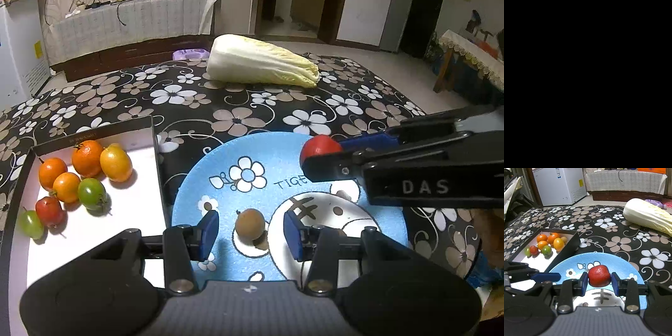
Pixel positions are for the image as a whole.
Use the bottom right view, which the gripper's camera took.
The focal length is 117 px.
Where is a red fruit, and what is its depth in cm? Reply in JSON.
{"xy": [599, 277], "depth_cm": 13.5}
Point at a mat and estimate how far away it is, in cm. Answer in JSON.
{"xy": [612, 259], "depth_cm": 24.6}
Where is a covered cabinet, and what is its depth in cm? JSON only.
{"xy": [625, 180], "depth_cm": 145.7}
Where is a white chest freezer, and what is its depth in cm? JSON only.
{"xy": [559, 181], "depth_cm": 165.1}
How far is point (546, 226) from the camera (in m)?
0.482
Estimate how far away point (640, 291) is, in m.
0.084
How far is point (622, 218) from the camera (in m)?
0.428
